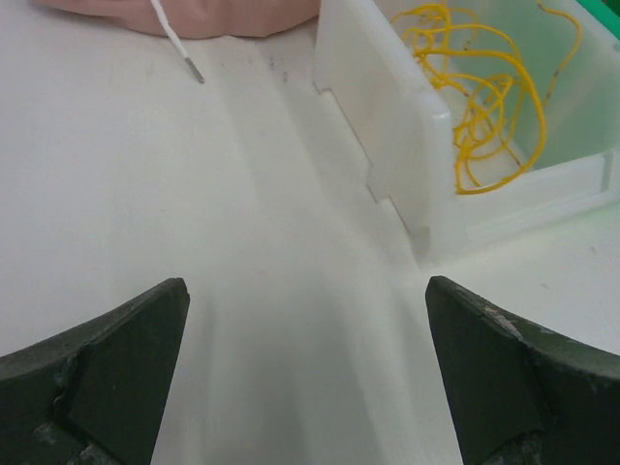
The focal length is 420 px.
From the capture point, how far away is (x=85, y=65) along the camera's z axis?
26.9cm

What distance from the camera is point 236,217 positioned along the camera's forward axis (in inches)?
8.78

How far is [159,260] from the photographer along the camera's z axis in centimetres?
20.7

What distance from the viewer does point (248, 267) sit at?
209mm

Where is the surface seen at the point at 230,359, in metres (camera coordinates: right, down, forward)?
(-0.036, 0.057, 0.186)

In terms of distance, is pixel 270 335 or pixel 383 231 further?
pixel 383 231

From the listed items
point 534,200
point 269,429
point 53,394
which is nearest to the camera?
point 53,394

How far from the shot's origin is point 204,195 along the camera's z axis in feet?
0.749

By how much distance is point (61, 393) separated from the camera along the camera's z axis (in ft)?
0.242

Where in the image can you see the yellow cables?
[477,106]

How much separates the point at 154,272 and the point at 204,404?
6.7cm

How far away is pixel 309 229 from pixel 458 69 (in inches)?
6.47

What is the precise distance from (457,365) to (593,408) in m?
0.059

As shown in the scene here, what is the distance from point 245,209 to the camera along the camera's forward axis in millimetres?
226

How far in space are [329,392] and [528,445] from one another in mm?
111

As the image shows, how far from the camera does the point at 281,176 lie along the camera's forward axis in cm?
23.9

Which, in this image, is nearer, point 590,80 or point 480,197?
point 480,197

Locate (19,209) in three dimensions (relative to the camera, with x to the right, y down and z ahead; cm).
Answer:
(-14.9, -1.2, 21.3)
